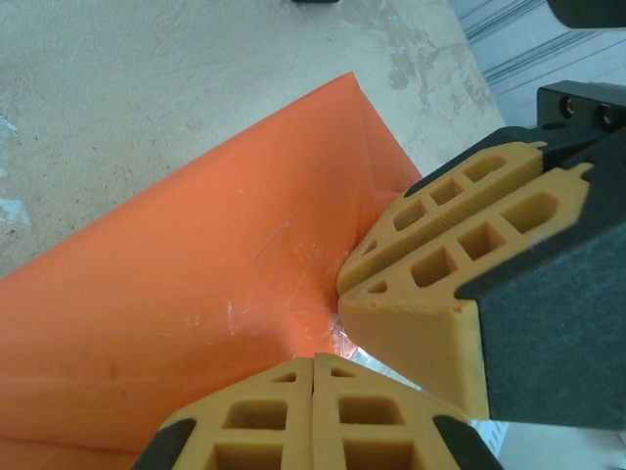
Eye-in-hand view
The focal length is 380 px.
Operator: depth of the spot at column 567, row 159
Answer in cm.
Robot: 9.7 cm
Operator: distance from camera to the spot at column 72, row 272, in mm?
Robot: 69 mm
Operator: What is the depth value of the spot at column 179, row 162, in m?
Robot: 0.246 m
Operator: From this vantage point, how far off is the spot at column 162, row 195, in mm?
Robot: 83 mm
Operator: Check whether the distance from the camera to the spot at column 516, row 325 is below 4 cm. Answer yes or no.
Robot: No
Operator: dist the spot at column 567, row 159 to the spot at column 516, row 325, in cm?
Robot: 5.3 cm
